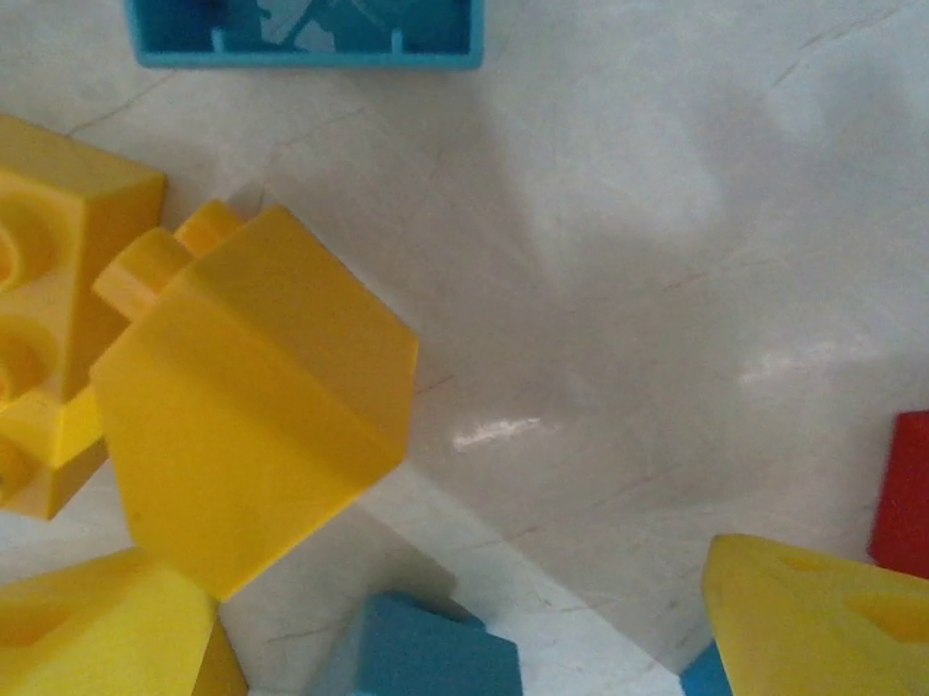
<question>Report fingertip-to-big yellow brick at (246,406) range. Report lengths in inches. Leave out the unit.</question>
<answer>2</answer>
